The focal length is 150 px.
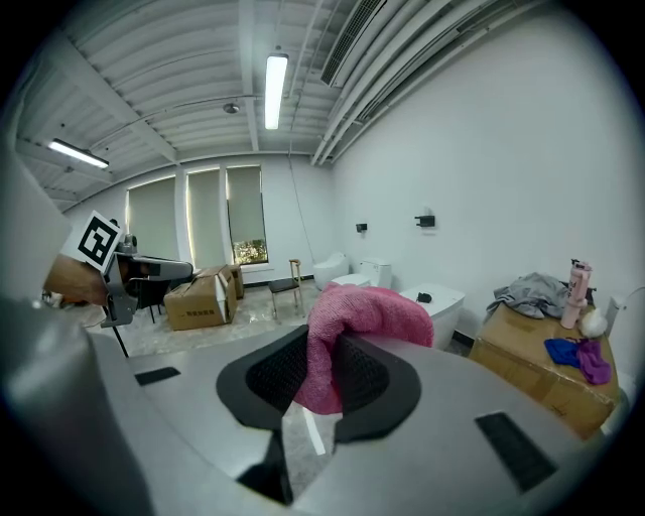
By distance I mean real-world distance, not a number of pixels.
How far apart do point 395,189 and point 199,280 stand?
8.254 ft

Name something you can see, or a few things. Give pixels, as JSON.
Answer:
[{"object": "pink cloth", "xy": [370, 310]}]

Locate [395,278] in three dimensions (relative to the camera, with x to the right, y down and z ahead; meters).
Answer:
(0.922, 0.279, 1.783)

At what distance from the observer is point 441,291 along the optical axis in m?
1.03

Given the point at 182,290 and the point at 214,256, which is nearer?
the point at 182,290

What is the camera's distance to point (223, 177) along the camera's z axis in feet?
8.63

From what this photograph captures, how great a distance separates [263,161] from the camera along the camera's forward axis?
2.77 metres

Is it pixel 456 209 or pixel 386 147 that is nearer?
pixel 456 209

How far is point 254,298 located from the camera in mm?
2403

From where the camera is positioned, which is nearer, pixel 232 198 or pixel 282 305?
pixel 282 305

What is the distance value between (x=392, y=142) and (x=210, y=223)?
3.45 meters

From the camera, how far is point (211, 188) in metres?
2.62

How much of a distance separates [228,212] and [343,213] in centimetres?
238.7

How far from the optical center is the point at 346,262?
2.69 metres

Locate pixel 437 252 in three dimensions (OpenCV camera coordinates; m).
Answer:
(1.056, -0.036, 1.190)

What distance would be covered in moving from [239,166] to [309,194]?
1.63 metres

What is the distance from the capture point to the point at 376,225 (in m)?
2.02

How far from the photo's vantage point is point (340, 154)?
2599 millimetres
